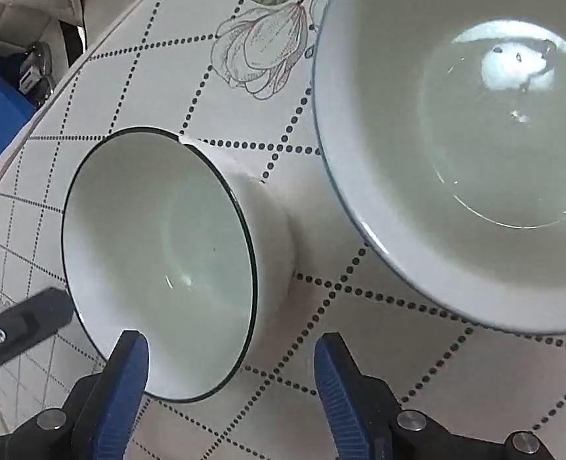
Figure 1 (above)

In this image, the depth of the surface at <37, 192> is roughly two hundred ninety-three millimetres.
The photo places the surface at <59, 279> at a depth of two hundred ninety-one millimetres.
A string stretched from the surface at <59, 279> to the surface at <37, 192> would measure seventy-six millimetres.
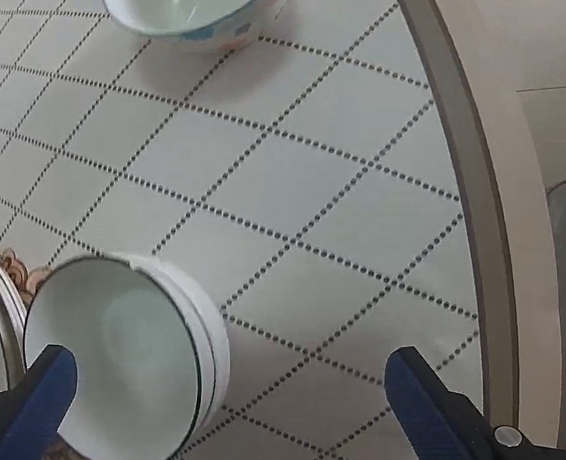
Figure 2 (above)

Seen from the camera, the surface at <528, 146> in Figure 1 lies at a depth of one hundred thirty millimetres.
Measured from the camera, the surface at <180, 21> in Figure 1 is one hundred ninety-nine millimetres away.
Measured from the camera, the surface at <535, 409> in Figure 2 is one hundred ninety-nine millimetres away.
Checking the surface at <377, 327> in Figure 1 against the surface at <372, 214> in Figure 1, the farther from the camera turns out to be the surface at <377, 327> in Figure 1.
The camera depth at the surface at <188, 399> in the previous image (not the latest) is one hundred forty-seven millimetres.
